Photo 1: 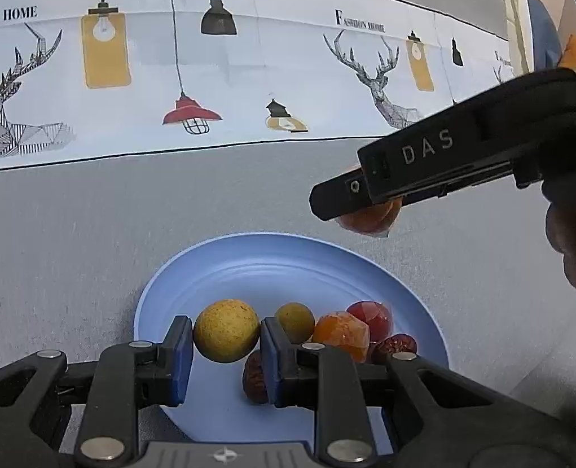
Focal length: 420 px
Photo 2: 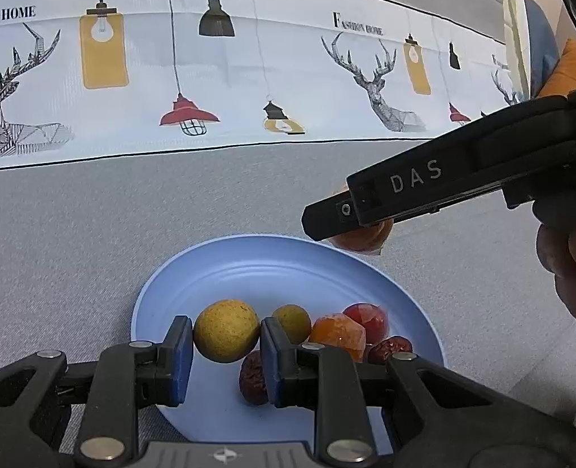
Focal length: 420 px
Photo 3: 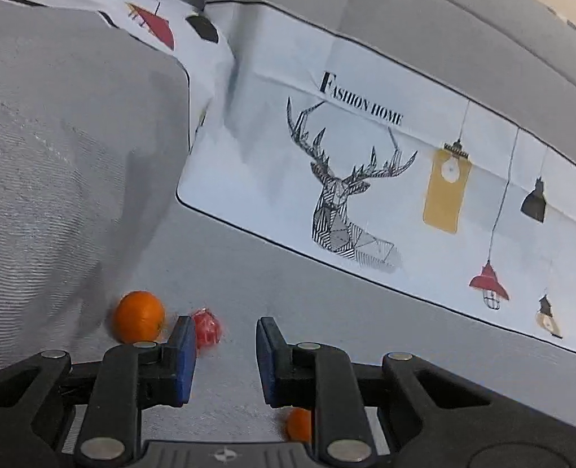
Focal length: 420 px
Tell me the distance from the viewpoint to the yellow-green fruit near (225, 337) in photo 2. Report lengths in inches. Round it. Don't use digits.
five inches

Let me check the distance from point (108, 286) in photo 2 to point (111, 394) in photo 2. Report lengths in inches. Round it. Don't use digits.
nine inches

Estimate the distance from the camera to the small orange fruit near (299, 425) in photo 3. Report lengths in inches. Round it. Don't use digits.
ten inches

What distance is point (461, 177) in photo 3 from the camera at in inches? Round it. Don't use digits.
twenty-two inches

